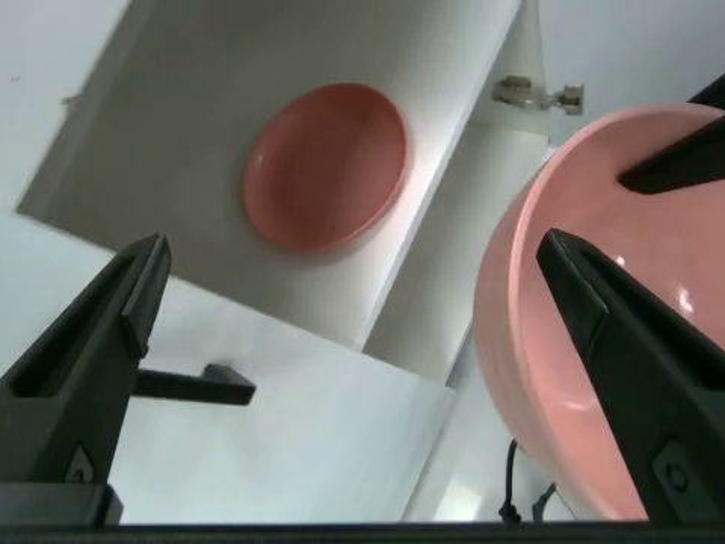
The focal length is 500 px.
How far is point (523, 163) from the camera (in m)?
0.664
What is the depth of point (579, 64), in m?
0.490
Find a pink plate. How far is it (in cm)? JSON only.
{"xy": [328, 159], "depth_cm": 45.8}
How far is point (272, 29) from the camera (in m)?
0.571
